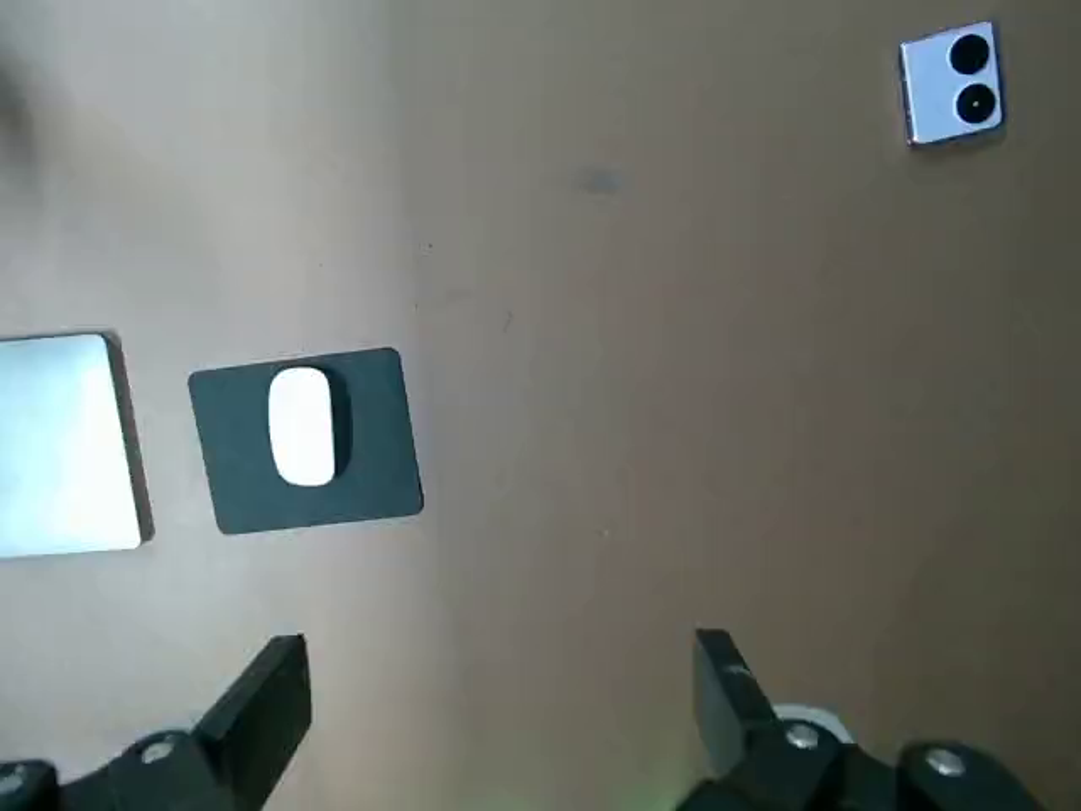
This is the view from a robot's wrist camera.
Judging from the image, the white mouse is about 0.111 m long.
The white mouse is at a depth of 0.604 m.
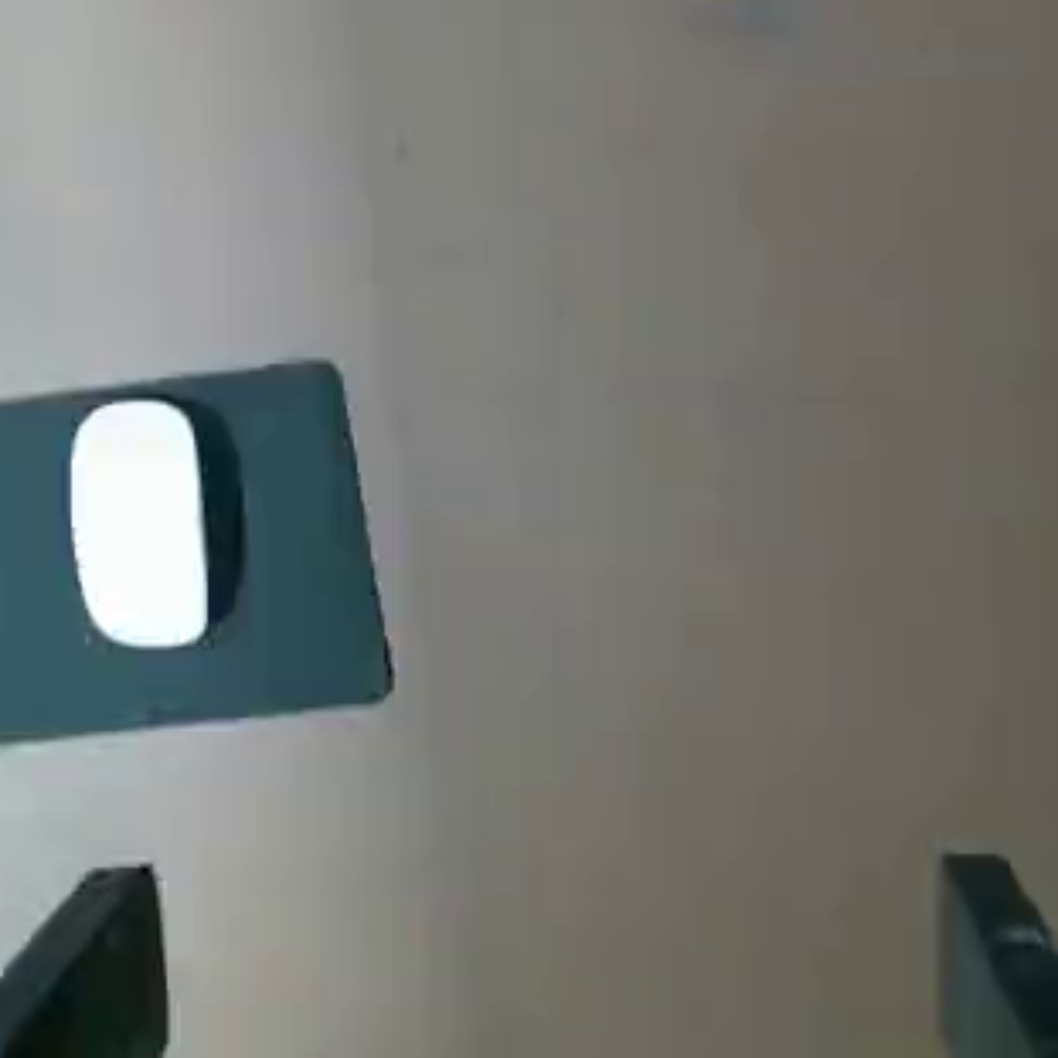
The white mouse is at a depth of 0.587 m.
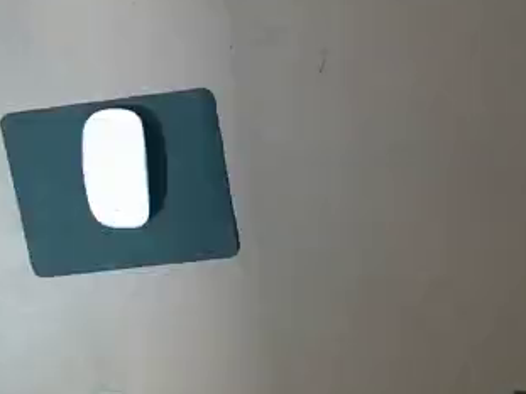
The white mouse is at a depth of 0.598 m.
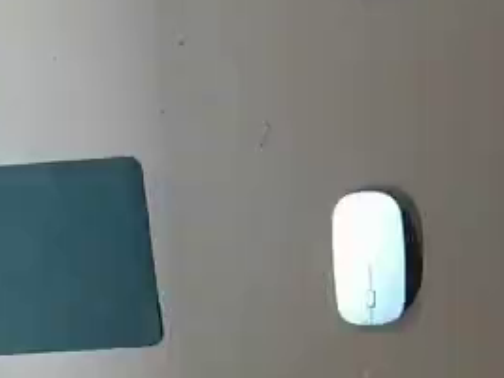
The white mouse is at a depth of 0.591 m.
